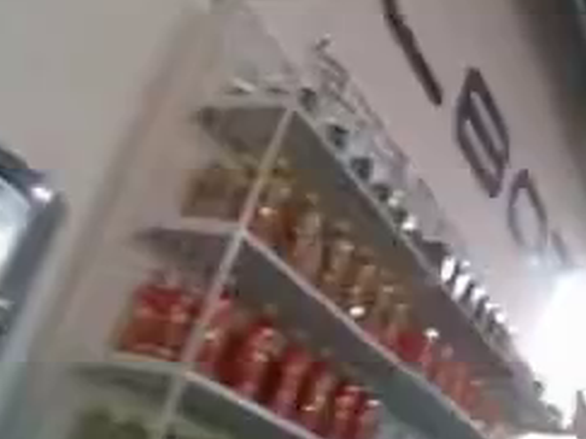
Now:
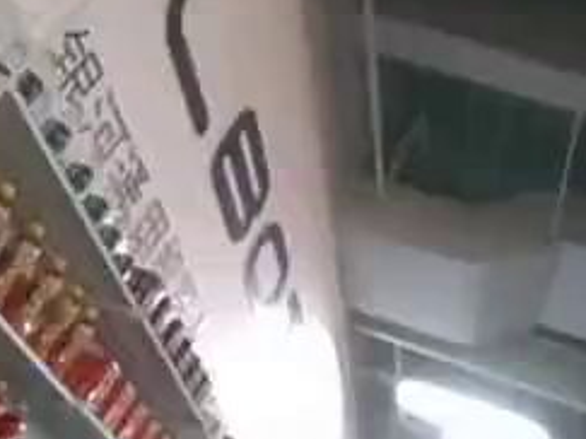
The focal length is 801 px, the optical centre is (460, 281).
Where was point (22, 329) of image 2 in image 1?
[355, 316]
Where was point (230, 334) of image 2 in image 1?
[510, 286]
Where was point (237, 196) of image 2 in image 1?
[484, 155]
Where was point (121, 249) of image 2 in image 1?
[410, 226]
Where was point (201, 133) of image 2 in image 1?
[439, 105]
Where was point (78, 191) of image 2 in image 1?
[365, 182]
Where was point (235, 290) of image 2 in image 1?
[504, 244]
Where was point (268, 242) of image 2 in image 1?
[522, 191]
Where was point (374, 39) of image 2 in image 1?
out of view
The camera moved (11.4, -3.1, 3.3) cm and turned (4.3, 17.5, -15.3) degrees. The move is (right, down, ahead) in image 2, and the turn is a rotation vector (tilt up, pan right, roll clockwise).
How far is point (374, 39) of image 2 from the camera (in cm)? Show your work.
In image 1: out of view, so can't triangulate
Depth ≈ 385.7 cm
